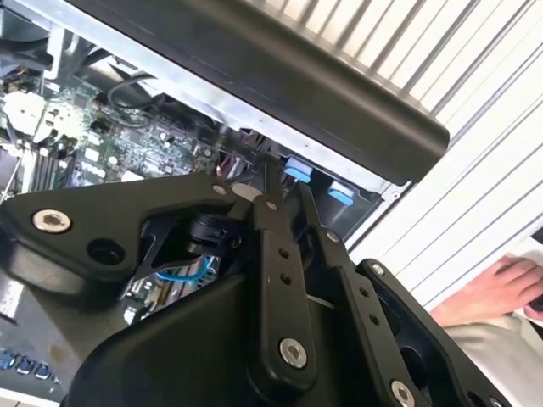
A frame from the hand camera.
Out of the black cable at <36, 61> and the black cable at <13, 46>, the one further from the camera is the black cable at <13, 46>.
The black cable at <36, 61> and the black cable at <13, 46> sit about 5.5 centimetres from each other.
